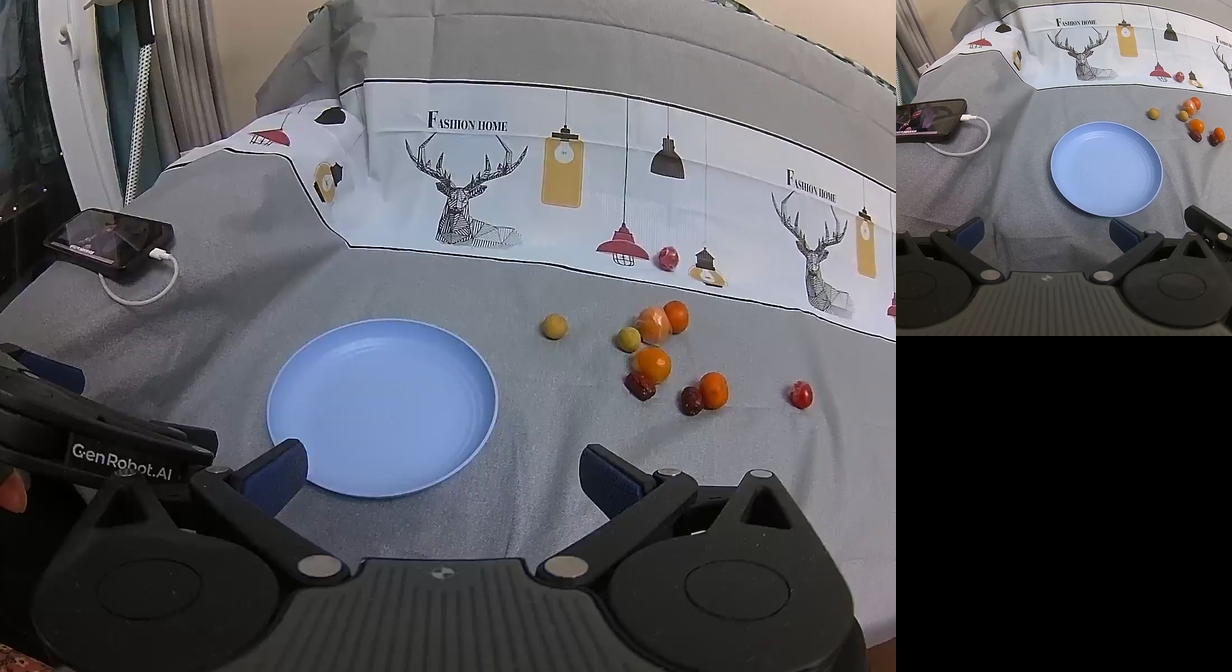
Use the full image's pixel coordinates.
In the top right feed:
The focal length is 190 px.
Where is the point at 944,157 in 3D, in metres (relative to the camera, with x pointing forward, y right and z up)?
(0.202, -0.146, 0.014)

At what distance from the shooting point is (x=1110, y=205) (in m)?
0.302

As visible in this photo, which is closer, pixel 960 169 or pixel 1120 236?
pixel 1120 236

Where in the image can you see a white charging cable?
(962, 154)

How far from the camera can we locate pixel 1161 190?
31.0cm

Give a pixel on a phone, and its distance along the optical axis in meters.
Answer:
(921, 120), 0.210 meters

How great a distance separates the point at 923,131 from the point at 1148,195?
0.349 metres

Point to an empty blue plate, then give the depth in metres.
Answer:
(1106, 169), 0.340 metres

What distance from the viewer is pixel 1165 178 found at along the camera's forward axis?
32.1cm

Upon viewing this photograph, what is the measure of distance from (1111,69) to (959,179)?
0.526 meters

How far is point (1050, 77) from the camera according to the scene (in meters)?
0.530

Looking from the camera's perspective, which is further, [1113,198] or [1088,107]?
[1088,107]

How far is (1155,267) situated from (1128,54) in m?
0.623

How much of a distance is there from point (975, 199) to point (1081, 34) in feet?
1.854

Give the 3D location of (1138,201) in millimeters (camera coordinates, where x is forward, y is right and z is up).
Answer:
(297, 124, -55)

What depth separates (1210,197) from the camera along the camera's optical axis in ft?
0.928

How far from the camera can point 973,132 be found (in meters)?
0.237

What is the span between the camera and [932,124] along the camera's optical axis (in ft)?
0.679

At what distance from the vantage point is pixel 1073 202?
0.285m
